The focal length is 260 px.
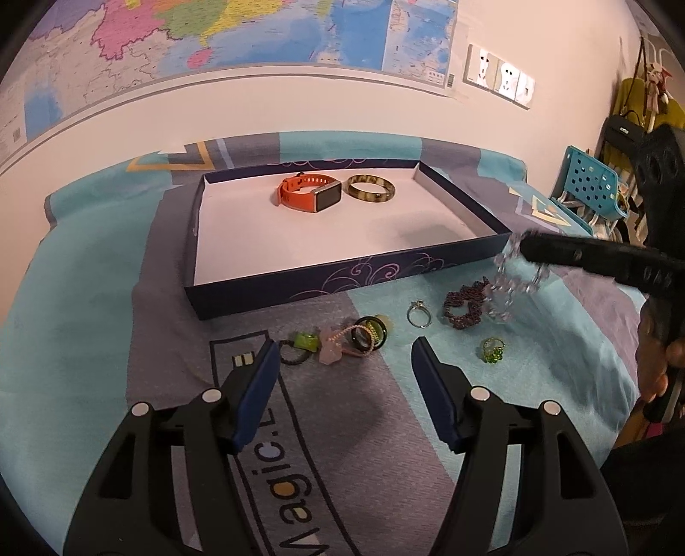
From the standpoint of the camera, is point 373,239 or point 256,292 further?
point 373,239

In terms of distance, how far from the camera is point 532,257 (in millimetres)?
131

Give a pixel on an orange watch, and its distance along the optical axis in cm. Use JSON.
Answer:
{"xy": [308, 196], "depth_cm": 25.0}

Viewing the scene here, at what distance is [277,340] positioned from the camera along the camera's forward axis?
15.7 centimetres

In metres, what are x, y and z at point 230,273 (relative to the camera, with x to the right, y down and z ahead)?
(-0.088, -0.002, 0.190)

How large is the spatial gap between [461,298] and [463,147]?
0.416 metres

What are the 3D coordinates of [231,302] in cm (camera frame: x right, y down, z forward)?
(-7.3, 1.7, 15.8)

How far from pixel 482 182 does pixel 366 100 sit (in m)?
0.251

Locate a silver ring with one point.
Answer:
[417,314]

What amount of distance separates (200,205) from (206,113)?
0.180 m

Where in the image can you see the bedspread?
[86, 342]

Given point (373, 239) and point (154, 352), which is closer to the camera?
point (154, 352)

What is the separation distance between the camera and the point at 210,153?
12.23 inches

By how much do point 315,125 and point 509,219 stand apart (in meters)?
0.325

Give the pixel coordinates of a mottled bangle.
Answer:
[370, 187]

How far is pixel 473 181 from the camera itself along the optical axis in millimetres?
398

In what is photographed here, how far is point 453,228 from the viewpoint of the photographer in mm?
280

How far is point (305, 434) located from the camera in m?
0.118

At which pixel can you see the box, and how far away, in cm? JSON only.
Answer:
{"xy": [342, 273], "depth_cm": 17.8}

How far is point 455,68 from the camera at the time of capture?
1.123ft

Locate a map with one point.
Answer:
[256,34]

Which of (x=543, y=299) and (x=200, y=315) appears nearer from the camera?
(x=200, y=315)

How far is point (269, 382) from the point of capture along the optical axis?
3.81 inches
